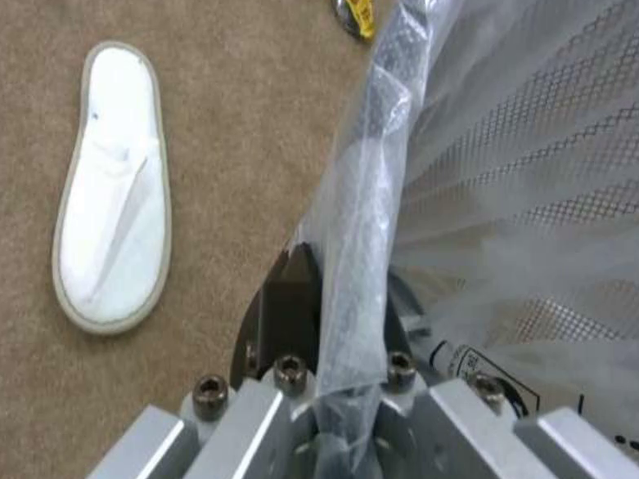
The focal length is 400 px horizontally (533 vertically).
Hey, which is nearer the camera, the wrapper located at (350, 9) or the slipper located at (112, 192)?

The slipper

